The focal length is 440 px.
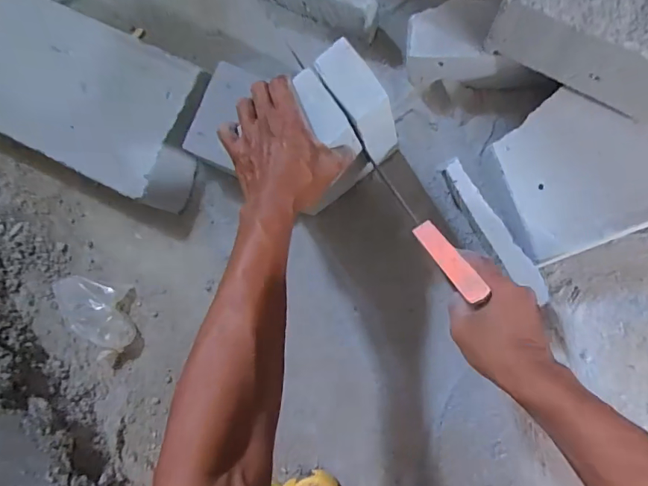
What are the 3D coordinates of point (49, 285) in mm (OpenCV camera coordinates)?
(-421, 67, 700)

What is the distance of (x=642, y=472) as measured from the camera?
262 mm

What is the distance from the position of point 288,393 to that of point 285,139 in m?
0.378

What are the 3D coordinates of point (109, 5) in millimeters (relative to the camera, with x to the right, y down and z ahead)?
(-330, -366, 710)

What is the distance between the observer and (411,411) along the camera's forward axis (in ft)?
1.915

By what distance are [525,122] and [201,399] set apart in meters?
0.452

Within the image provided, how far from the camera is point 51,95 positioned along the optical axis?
64.6cm

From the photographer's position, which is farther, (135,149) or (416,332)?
(135,149)

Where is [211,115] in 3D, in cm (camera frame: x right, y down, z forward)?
(-14.6, -16.7, 59.3)

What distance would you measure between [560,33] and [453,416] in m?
0.459

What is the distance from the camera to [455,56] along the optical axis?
53.7 centimetres

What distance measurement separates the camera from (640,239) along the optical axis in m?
0.537

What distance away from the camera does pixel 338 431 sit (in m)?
0.611

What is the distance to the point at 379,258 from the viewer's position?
0.594 meters

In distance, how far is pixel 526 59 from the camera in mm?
488

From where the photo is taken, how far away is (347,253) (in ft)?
1.989

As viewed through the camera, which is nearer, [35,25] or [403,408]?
[403,408]

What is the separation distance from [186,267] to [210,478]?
45.7cm

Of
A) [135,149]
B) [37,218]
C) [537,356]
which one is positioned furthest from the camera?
[37,218]

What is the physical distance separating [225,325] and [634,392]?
52.3 cm

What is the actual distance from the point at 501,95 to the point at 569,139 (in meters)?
0.125

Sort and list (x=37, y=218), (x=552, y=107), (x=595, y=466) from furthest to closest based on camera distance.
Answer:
(x=37, y=218) → (x=552, y=107) → (x=595, y=466)

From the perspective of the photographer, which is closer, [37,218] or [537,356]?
[537,356]
